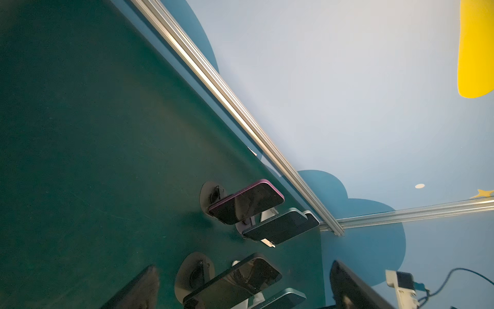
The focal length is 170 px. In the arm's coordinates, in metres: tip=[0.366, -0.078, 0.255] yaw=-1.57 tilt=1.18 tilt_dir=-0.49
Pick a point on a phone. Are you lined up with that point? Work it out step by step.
Phone: pixel (259, 196)
Where the gripper would land if lowered straight down: (106, 272)
Gap right in the picture ≈ 0.162 m
Gap up in the picture ≈ 0.108 m
Picture right, in the arm's axes = (cos(yaw), sin(yaw)) = (cos(-1.57), sin(-1.57)) = (0.001, -1.000)
Picture up, in the arm's axes = (-sin(yaw), cos(yaw)) = (1.000, 0.001)
Move = gap right · picture right + gap up · picture up = 0.162 · (0.001, -1.000) + 0.108 · (1.000, 0.001) = (0.108, -0.162) m
New position = tip + move = (0.366, -0.078) + (0.108, -0.162) = (0.474, -0.240) m
Distance to move = √(0.108² + (-0.162)²) = 0.195 m
Lined up (within 0.02 m)? 0.195 ≥ 0.02, so no
